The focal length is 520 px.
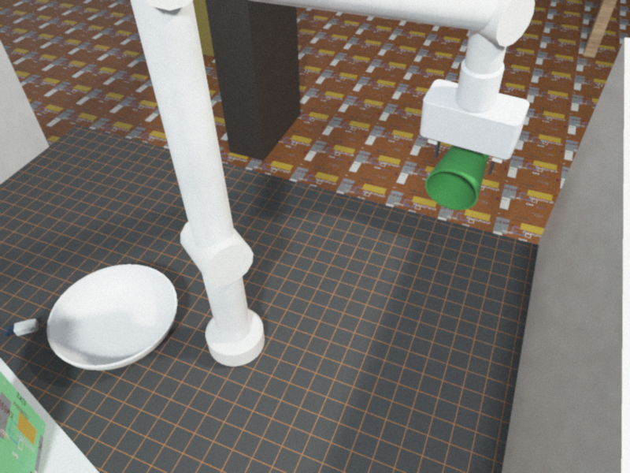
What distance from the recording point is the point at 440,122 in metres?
0.720

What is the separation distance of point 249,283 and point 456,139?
37.2 cm

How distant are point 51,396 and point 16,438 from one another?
4.26 inches

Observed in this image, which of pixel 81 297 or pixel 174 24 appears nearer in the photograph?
pixel 174 24

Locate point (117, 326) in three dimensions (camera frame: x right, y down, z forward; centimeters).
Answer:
(-28.2, 12.9, 74.4)

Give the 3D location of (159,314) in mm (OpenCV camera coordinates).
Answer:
(-225, 113, 751)

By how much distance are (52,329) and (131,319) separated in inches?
4.06

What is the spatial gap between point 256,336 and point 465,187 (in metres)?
0.398

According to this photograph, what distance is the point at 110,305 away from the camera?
0.768m

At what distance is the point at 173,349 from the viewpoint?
721mm

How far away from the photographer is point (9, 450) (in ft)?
1.801

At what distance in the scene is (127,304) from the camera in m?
0.770

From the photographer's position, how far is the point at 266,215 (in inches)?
35.74

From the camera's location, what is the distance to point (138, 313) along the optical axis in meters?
0.760

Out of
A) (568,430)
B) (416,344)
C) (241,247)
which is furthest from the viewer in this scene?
(416,344)

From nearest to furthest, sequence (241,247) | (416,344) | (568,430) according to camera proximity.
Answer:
1. (568,430)
2. (241,247)
3. (416,344)

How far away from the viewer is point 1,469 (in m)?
0.528

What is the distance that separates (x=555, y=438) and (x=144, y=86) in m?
2.704

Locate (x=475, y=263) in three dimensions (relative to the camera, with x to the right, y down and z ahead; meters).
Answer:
(0.254, 0.043, 0.823)

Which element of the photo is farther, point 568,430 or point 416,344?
point 416,344

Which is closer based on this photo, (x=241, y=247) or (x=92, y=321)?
(x=241, y=247)

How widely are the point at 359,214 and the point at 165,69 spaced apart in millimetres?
543

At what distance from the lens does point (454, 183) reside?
827mm
